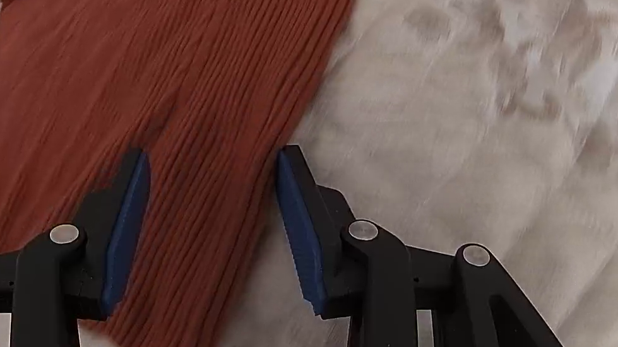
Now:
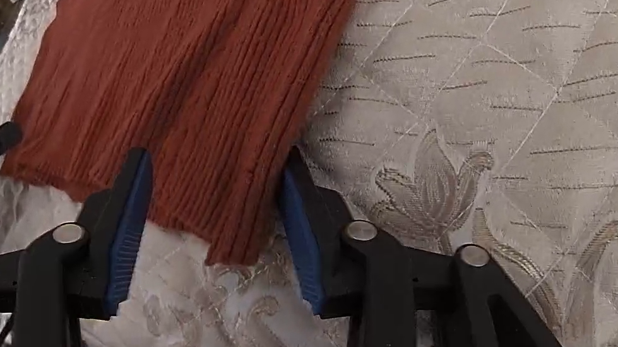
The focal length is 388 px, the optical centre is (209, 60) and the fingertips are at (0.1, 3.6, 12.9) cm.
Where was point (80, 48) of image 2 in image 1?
[4, 102]
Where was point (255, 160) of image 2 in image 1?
[175, 304]
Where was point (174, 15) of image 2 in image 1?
[99, 100]
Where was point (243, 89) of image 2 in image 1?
[162, 216]
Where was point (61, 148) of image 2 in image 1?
out of view
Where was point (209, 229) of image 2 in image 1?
[128, 344]
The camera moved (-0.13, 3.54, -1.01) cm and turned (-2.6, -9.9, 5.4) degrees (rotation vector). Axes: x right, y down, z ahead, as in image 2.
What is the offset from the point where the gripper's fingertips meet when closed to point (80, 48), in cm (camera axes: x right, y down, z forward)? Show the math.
Same point in image 1: (4, 102)
Lens distortion: too large to triangulate
Depth by eye ≈ 25.8 cm
Right of the camera ≈ -8.9 cm
Down from the camera ≈ -0.8 cm
From the fingertips = (right, down, depth) - fingertips = (-8.9, -0.8, 25.8) - (0.1, 3.6, 12.9) = (-9.0, -4.4, 12.9) cm
Between the fingers? no
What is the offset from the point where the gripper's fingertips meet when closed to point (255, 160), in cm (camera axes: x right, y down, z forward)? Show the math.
Same point in image 1: (175, 304)
Lens distortion: too large to triangulate
Depth by eye ≈ 11.0 cm
Right of the camera = (x - centre x) · depth / focal length = (255 - 209) · 11.0 / 388 = 1.3 cm
Down from the camera = (y - centre y) · depth / focal length = (160 - 60) · 11.0 / 388 = 2.8 cm
From the fingertips = (right, down, depth) - fingertips = (1.3, 2.8, 11.0) - (0.1, 3.6, 12.9) = (1.2, -0.8, -1.9) cm
Between the fingers? maybe
